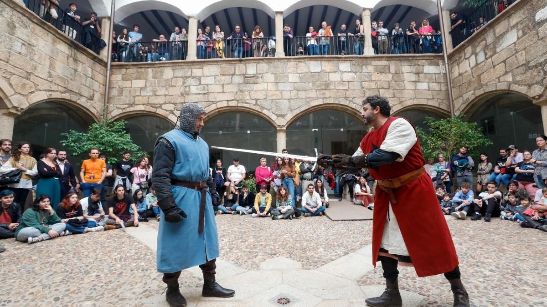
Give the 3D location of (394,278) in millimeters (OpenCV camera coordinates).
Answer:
(821, 850, 1990)

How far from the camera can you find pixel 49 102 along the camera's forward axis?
7.38 metres

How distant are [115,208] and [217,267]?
3.18 m

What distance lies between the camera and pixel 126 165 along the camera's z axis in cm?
634

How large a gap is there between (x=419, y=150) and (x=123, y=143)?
7.08 metres

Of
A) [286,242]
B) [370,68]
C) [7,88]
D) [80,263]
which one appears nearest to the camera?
[80,263]

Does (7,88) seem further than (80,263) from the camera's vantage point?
Yes

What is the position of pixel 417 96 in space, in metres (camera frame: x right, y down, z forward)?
(4.11, -1.62, 8.35)

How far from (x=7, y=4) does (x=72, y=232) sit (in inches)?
196

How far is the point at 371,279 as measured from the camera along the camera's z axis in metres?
2.44

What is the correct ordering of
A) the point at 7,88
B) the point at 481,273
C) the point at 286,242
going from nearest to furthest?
the point at 481,273, the point at 286,242, the point at 7,88

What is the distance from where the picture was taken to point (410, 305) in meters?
1.98

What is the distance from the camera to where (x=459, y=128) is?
713cm

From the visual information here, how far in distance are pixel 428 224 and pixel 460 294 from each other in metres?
0.52

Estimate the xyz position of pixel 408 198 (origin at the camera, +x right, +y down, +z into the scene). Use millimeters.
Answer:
(853, 285, 1853)

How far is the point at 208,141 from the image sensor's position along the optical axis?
8781mm

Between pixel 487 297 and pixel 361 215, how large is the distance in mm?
3448

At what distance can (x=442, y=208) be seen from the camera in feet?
19.3

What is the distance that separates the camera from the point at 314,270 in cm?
266

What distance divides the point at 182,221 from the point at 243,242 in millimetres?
1984

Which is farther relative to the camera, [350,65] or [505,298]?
[350,65]

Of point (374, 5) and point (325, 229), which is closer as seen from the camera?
point (325, 229)

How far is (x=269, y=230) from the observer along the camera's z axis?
4.61 meters
